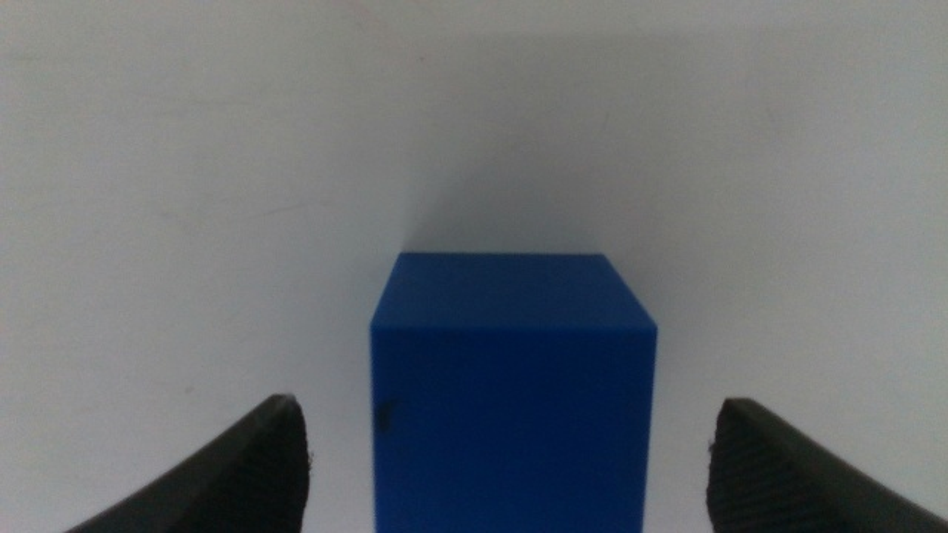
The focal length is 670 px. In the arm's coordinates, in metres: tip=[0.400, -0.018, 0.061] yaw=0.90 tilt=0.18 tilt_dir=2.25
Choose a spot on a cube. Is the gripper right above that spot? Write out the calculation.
Cube: at (510, 388)
Where the gripper would land: (505, 449)
Error right in the image ≈ 0.001 m
Error up in the image ≈ 0.012 m
Image right, in the arm's axes = (cos(yaw), sin(yaw)) = (cos(0.90), sin(0.90)) = (0.622, 0.783)
Image up, in the arm's axes = (-sin(yaw), cos(yaw)) = (-0.783, 0.622)
Move = error right · image right + error up · image up = 0.001 · (0.622, 0.783) + 0.012 · (-0.783, 0.622) = (-0.009, 0.008) m
Target = tip + move = (0.400, -0.018) + (-0.009, 0.008) = (0.391, -0.010) m
Length of the move = √((-0.009)² + 0.008²) = 0.012 m
Lined up (within 0.02 m)? 0.012 < 0.02, so yes
